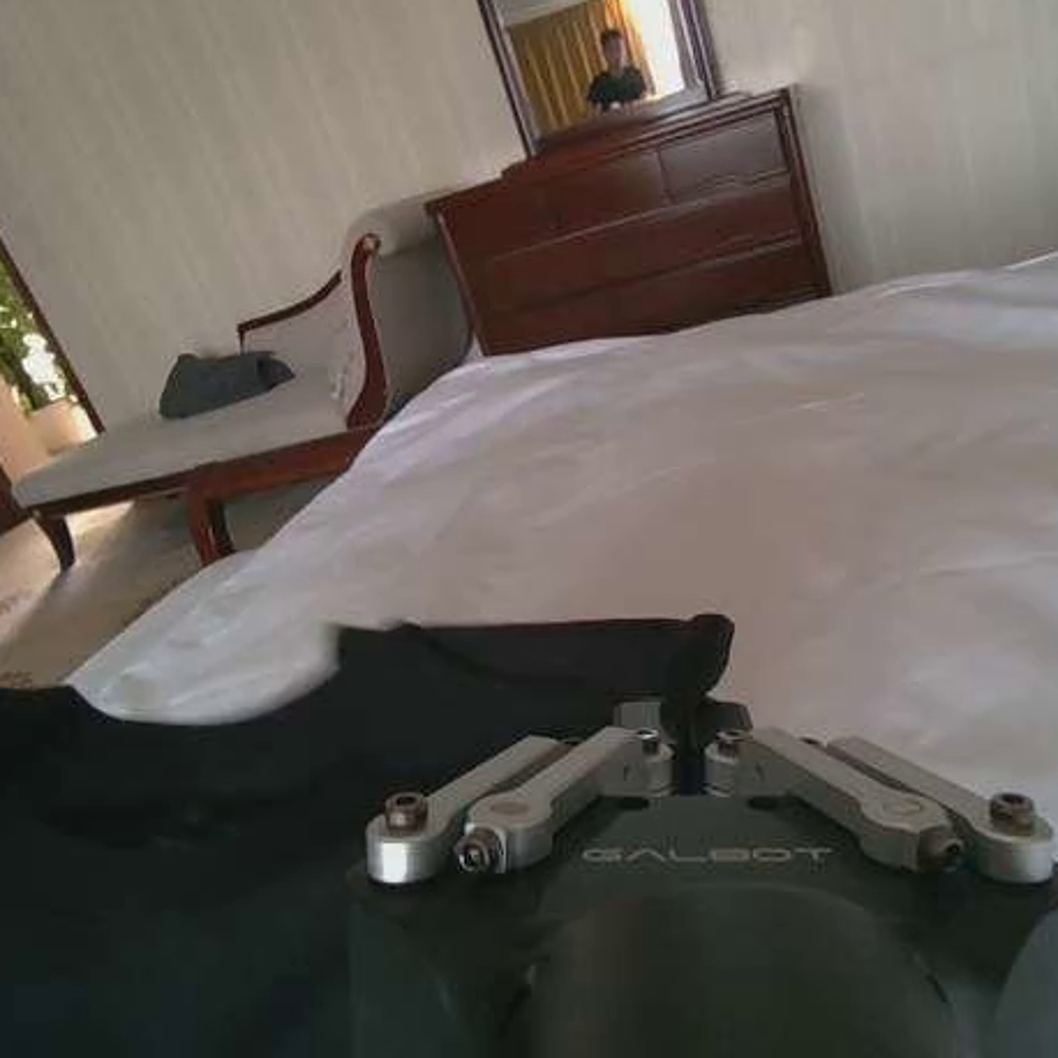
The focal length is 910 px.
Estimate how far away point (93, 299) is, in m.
3.707
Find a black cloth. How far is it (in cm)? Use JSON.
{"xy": [204, 386], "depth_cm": 334.6}
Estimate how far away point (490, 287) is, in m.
2.887
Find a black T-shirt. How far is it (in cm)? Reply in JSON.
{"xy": [608, 88], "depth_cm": 295.2}
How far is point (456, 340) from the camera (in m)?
3.214
